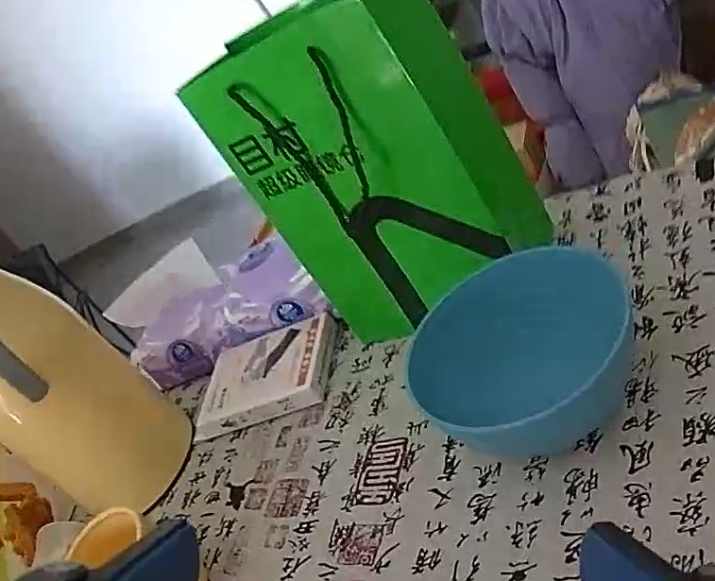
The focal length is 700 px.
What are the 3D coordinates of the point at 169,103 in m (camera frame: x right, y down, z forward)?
(-0.880, -0.887, 3.144)

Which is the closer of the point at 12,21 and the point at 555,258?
the point at 555,258

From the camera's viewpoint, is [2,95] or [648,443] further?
[2,95]

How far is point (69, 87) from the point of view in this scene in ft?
10.531

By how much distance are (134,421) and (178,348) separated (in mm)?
119

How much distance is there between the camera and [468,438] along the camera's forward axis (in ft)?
1.266

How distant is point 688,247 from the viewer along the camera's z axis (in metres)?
0.477

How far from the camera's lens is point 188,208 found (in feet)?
11.866

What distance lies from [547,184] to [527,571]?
85.9 centimetres

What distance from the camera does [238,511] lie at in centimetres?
54.3

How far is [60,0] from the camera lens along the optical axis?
2.839 m

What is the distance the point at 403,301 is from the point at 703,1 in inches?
27.71

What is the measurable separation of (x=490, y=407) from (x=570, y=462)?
2.73 inches

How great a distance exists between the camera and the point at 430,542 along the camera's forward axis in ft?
1.373

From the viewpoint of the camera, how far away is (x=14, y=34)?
3043 mm

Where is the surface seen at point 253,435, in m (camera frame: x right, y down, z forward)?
(-0.092, 0.126, 0.605)

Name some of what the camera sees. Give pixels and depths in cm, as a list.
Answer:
- yellow kettle [40,382]: 52.2 cm

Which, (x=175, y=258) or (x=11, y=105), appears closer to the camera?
(x=175, y=258)
